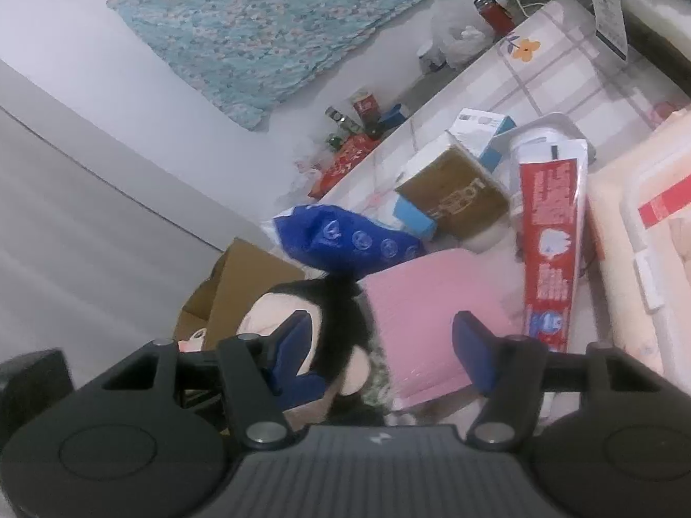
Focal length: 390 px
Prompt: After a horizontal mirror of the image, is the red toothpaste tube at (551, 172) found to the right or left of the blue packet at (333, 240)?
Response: left

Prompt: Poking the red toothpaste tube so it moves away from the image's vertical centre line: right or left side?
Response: left

